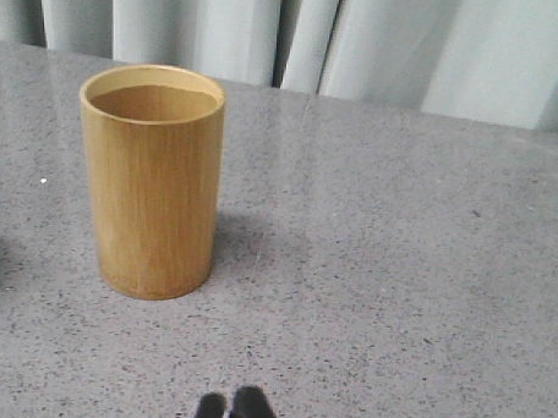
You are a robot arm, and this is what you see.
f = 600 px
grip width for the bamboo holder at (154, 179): 76mm
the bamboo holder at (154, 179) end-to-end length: 147mm
